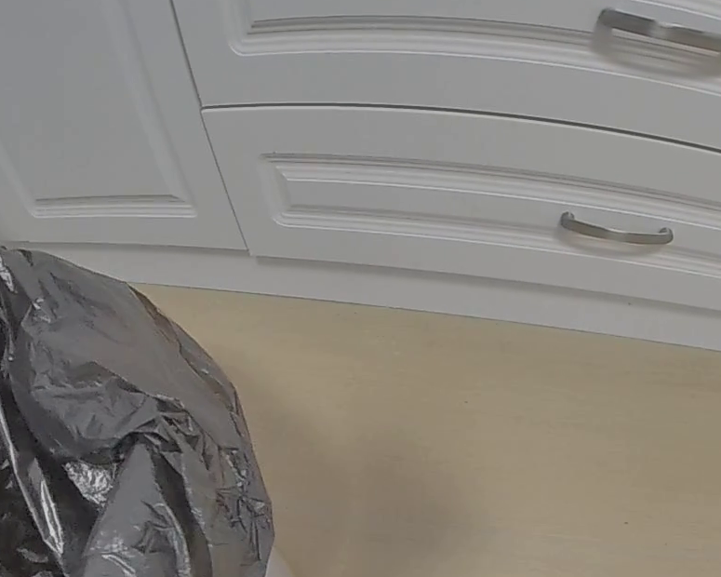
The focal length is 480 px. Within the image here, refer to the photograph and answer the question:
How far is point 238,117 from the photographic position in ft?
1.52

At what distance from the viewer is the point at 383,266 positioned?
540 mm

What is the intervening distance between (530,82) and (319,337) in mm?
369

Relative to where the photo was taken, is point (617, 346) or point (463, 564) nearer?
point (463, 564)

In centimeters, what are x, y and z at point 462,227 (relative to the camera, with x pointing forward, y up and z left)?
(47.7, 6.2, -9.9)

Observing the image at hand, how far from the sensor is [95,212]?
0.62 metres

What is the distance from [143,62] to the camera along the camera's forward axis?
45.0 cm

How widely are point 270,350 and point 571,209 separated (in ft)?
1.24

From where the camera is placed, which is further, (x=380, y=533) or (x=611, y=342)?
(x=611, y=342)

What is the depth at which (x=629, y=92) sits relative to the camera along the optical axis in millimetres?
328

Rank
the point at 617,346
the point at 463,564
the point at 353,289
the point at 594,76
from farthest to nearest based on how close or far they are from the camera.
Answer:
the point at 353,289
the point at 617,346
the point at 463,564
the point at 594,76

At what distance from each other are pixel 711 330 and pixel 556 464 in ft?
0.83

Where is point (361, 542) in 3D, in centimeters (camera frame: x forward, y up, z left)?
(40.4, -22.6, 0.8)

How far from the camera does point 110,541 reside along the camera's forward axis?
0.16 metres

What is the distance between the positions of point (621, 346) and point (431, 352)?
0.23m

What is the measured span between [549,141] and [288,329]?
374 mm

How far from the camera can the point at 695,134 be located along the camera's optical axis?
0.33 m

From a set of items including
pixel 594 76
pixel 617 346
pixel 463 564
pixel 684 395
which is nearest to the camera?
pixel 594 76

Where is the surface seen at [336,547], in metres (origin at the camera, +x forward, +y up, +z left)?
(0.404, -0.230, 0.031)

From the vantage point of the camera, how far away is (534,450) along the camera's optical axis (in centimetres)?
43.6

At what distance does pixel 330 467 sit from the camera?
1.524 ft

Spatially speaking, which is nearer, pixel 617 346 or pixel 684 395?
pixel 684 395

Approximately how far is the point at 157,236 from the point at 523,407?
48.8 centimetres
